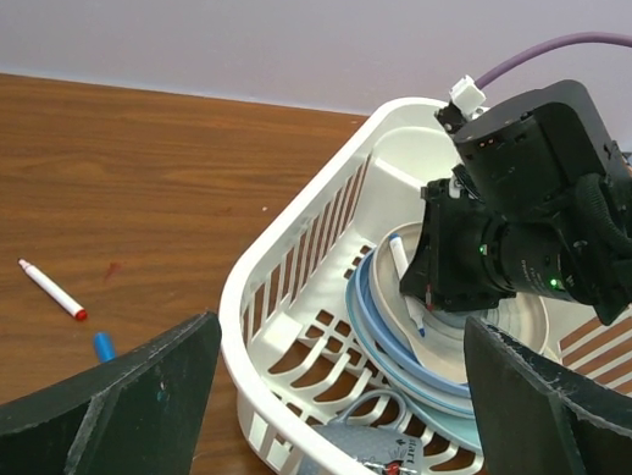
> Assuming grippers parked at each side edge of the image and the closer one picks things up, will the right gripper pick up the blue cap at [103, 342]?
no
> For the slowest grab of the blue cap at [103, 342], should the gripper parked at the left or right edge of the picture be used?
right
